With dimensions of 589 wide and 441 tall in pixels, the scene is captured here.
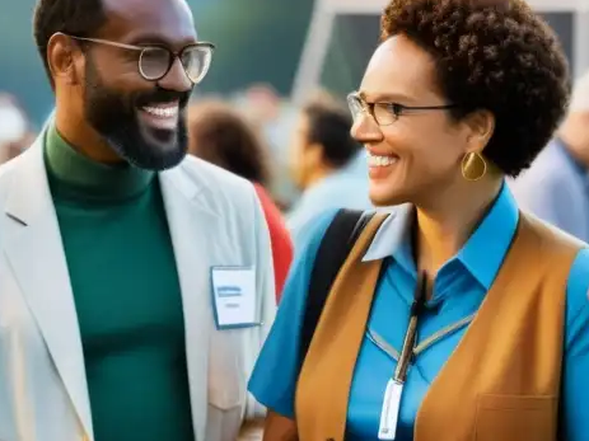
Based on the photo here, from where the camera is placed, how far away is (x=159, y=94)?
2923 mm

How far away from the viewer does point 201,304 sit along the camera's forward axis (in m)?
2.94

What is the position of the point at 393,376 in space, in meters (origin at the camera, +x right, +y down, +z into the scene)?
(0.16, 0.25, 2.53)

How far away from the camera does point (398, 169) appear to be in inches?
102

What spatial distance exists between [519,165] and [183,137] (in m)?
0.66

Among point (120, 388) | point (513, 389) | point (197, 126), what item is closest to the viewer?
point (513, 389)

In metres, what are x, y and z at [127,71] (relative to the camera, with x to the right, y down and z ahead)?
(-0.31, -0.27, 2.92)

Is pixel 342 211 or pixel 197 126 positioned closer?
pixel 342 211

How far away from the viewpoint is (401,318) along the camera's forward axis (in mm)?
2595

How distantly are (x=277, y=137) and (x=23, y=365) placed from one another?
15667mm

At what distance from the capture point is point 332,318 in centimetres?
265

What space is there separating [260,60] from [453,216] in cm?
4641

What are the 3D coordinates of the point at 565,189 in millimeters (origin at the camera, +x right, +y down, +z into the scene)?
(1225, -138, 7245)

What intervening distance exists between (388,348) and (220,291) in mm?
495

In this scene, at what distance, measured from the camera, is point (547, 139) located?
2676mm

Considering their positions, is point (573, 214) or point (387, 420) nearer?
point (387, 420)

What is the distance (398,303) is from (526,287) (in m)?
0.22

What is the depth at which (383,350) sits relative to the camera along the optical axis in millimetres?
2573

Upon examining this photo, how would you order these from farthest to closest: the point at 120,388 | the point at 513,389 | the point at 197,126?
the point at 197,126 > the point at 120,388 > the point at 513,389

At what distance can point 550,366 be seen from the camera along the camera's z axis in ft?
7.98

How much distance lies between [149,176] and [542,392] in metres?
0.97

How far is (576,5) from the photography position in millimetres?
14695

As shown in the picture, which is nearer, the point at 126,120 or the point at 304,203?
the point at 126,120
